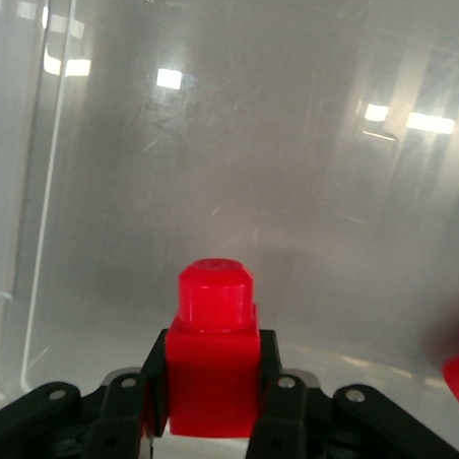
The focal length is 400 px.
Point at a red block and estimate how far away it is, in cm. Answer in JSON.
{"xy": [212, 336], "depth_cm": 12.6}
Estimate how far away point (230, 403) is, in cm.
12.7
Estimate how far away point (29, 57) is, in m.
0.18
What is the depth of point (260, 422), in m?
0.09
